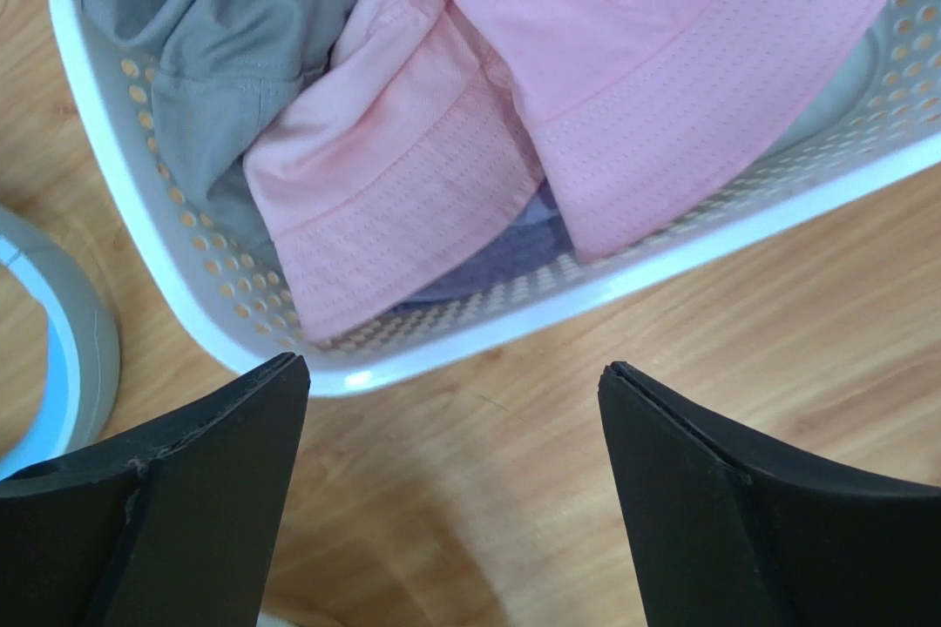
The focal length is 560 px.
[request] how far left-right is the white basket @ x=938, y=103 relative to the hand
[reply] I'd say 0.178 meters right.
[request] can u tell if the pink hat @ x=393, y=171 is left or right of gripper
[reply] For the pink hat @ x=393, y=171, it's left.
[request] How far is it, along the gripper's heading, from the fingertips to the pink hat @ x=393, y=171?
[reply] 0.118 meters from the fingertips.
